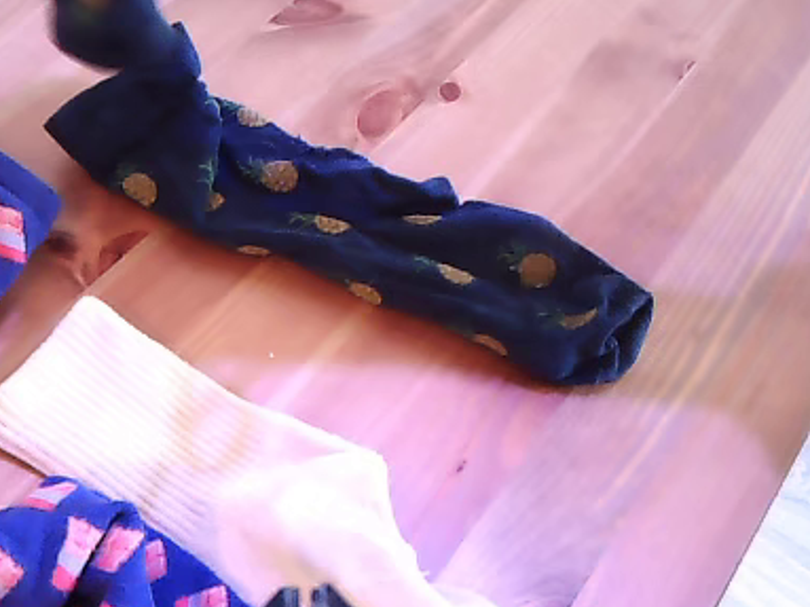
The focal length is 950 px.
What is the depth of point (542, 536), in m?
0.36
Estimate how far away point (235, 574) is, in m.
0.34
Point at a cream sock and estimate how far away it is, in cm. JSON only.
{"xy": [275, 502], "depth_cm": 34.4}
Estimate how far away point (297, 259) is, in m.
0.41
